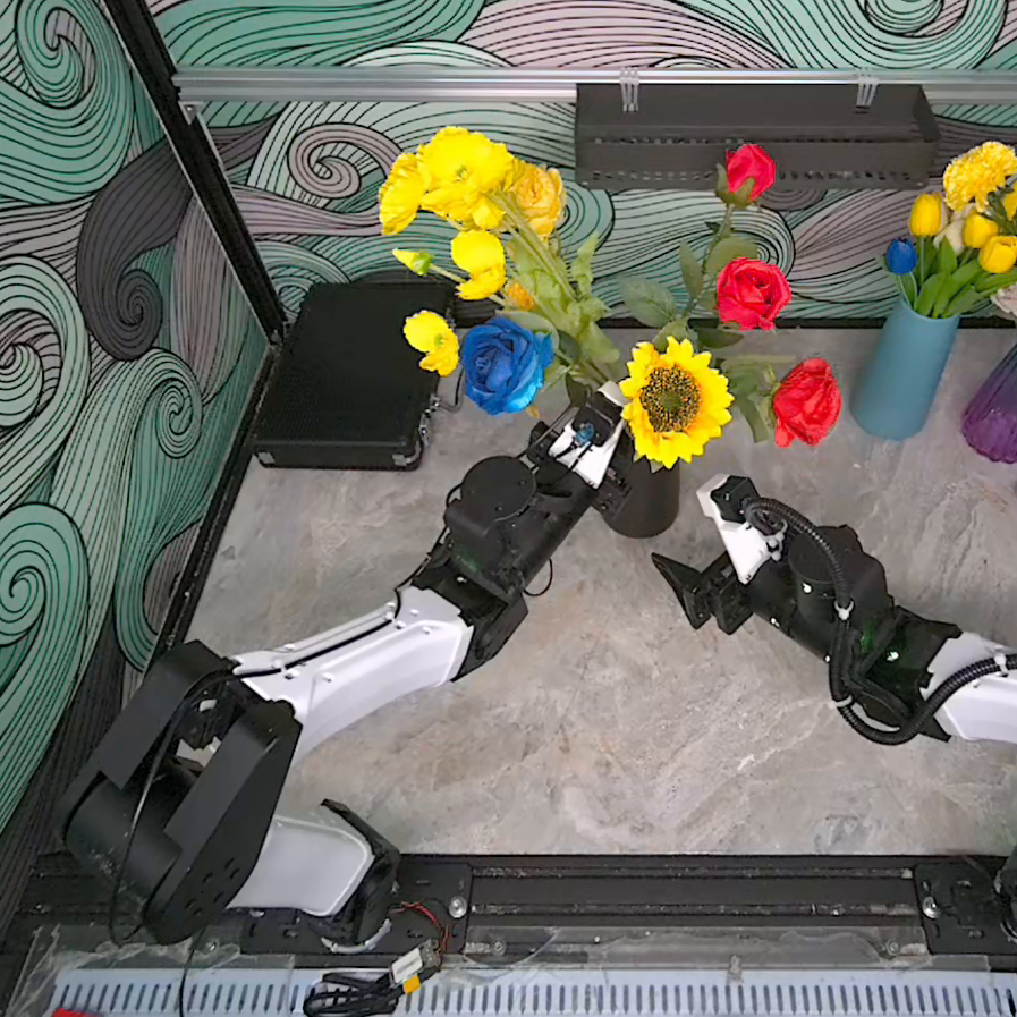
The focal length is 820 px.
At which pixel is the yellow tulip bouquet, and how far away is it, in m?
(940, 267), 0.891 m
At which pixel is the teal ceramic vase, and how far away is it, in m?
(900, 382), 1.041 m
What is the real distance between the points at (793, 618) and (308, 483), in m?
0.66
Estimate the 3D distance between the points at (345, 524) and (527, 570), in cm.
44.2
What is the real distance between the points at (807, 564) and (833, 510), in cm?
41.8
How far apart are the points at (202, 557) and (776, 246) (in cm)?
87.7
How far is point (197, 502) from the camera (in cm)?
107.0
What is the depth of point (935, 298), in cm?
91.8
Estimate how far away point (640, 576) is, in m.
0.98
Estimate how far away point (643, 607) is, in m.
0.95
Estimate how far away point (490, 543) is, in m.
0.61
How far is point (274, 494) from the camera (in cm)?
104.8
